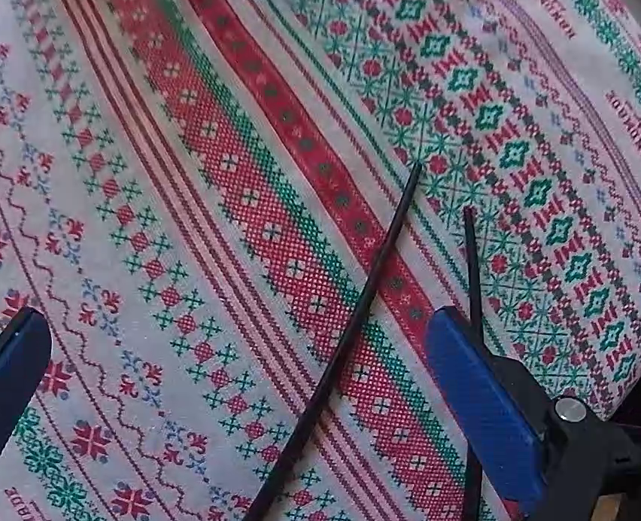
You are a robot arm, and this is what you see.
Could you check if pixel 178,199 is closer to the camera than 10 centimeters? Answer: No
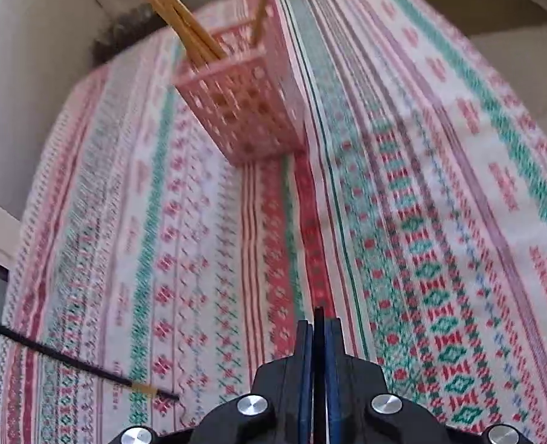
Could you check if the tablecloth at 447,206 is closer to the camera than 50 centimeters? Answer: Yes
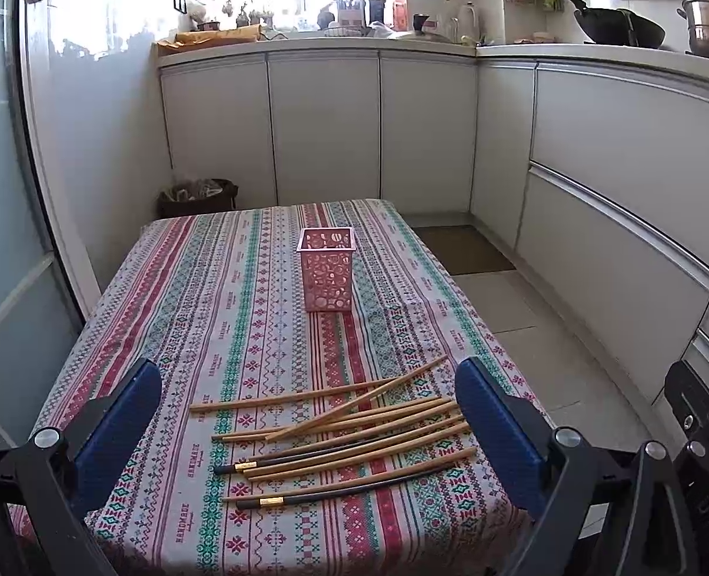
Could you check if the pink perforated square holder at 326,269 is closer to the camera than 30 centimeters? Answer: No
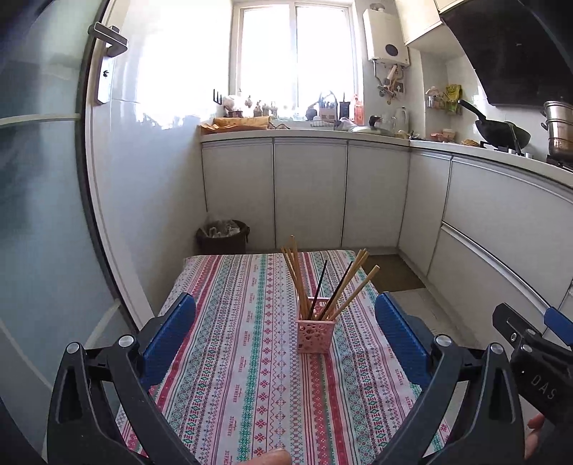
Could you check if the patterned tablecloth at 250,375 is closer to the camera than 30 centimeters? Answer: No
